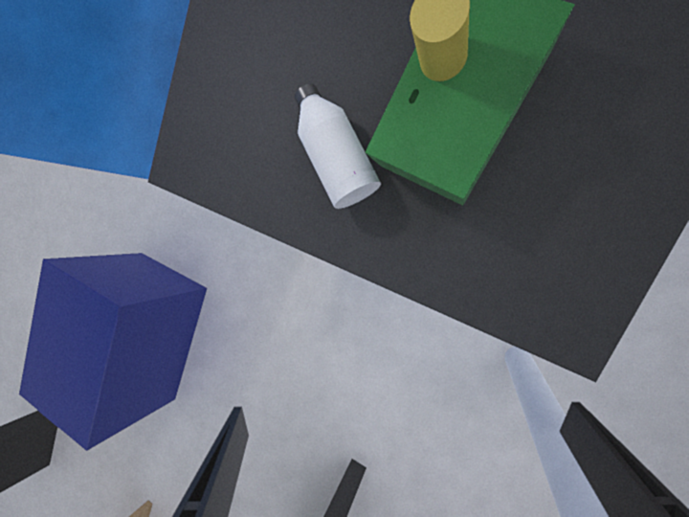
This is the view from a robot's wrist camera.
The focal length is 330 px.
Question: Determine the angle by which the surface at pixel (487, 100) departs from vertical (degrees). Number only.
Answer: 90

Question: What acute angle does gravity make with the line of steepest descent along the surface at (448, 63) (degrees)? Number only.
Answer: 0

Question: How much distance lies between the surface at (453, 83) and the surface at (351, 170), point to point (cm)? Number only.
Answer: 13

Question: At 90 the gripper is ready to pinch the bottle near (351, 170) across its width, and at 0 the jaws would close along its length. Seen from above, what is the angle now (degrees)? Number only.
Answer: 63

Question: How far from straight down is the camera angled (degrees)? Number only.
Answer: 20

